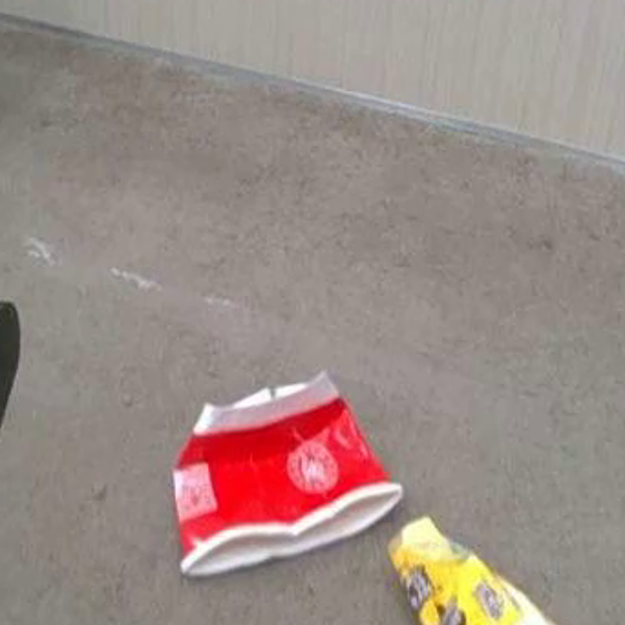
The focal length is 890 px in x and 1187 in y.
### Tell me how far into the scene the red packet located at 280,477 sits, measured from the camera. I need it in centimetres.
67.3

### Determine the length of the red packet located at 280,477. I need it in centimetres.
15.2

